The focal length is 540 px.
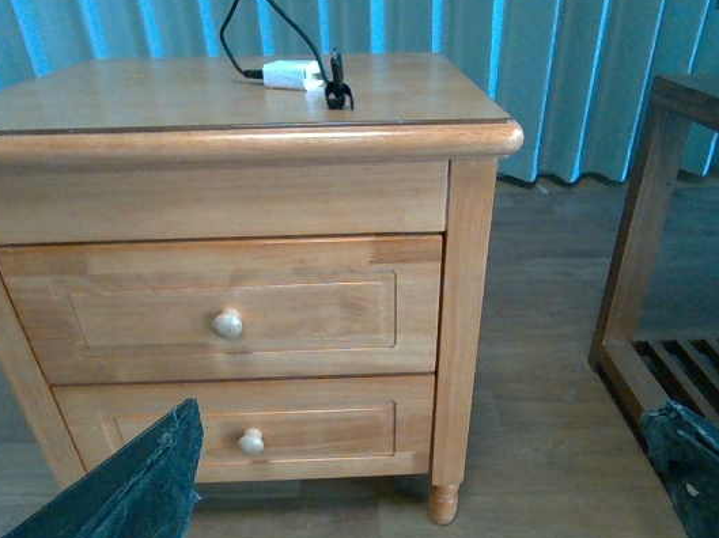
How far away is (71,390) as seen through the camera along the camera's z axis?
51.6cm

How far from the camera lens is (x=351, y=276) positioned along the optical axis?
0.46m

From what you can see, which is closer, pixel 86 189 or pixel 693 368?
pixel 86 189

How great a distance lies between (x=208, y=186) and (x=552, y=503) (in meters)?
0.56

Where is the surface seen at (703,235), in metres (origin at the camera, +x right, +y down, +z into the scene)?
(0.823, -0.080, 1.269)

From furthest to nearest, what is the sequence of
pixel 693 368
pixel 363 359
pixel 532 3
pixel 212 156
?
1. pixel 532 3
2. pixel 693 368
3. pixel 363 359
4. pixel 212 156

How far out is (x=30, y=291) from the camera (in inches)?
18.21

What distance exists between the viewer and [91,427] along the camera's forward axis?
0.54 metres

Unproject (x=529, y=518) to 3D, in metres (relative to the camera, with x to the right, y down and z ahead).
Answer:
(0.208, 0.306, 0.642)

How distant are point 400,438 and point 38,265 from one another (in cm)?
37.1

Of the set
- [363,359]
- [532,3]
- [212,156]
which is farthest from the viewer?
[532,3]

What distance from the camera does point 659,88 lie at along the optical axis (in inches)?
26.28

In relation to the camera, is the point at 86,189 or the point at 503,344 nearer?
the point at 86,189

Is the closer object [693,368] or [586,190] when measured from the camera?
[693,368]

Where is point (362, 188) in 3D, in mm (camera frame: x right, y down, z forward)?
(2, -62, 423)

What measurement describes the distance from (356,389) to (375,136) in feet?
0.81

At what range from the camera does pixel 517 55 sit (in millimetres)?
1394

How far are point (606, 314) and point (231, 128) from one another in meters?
0.66

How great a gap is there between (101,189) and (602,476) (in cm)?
67.3

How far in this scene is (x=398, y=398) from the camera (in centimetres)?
52.7

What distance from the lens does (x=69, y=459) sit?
0.56 m

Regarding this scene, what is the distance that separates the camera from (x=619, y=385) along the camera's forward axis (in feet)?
2.58

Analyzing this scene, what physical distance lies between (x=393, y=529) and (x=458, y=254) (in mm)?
379
